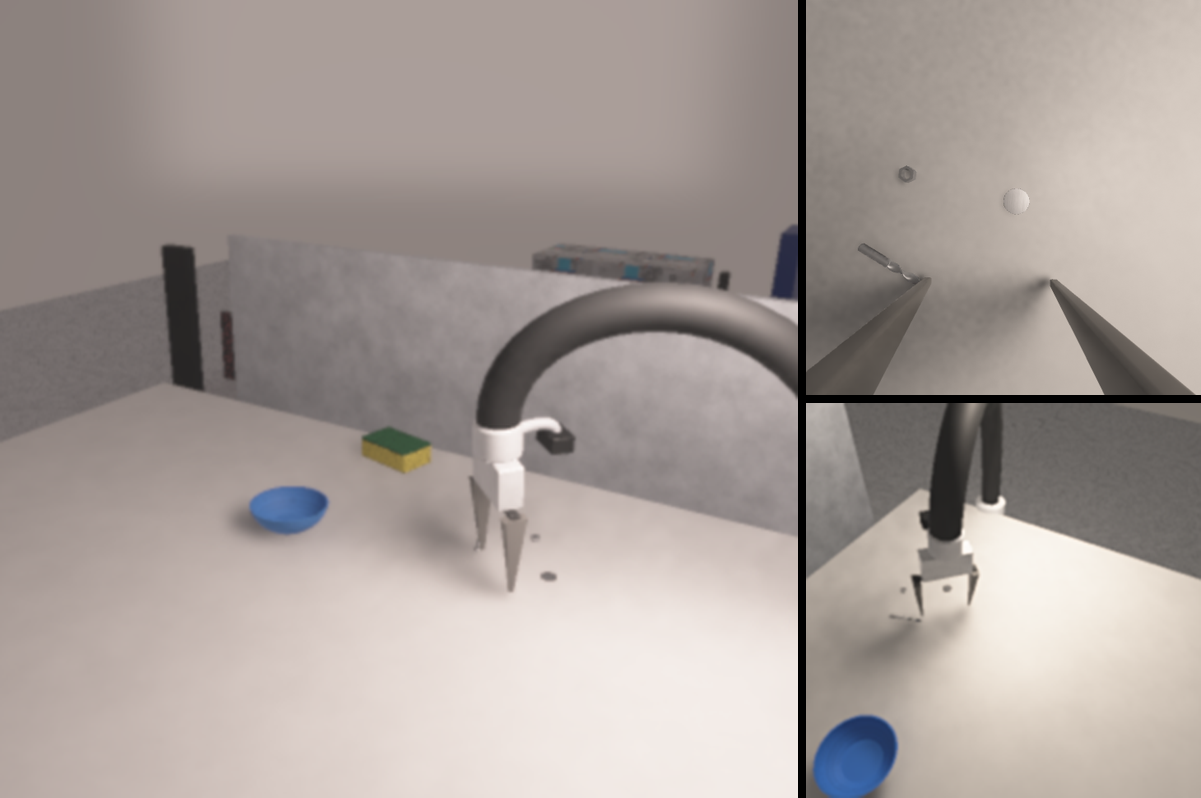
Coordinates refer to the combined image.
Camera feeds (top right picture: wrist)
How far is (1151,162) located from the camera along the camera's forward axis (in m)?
0.185

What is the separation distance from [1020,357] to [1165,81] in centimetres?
26.8

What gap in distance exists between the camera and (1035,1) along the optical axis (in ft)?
0.604

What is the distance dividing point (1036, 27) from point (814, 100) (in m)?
0.213

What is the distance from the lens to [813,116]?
6.92 inches

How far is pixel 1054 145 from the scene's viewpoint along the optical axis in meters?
0.183

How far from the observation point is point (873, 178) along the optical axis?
177 mm

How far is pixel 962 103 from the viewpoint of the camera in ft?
0.592

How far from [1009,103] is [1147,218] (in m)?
0.154

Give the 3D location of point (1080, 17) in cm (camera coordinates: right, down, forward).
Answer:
(6.6, -15.7, 18.5)

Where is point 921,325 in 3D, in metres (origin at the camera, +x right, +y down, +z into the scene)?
(-0.074, 0.114, 0.176)

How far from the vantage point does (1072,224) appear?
0.598 feet

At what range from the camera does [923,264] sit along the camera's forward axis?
17.7 cm

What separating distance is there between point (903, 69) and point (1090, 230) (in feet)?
0.722
